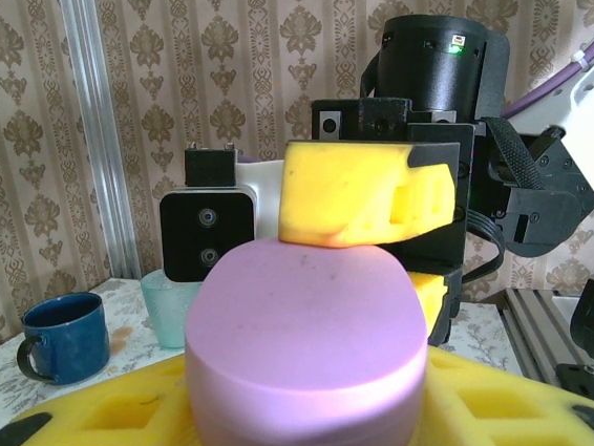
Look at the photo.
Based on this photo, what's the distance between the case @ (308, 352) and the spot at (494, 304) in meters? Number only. 0.649
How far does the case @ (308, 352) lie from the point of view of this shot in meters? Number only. 0.061
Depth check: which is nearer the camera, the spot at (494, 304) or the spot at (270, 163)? spot at (270, 163)
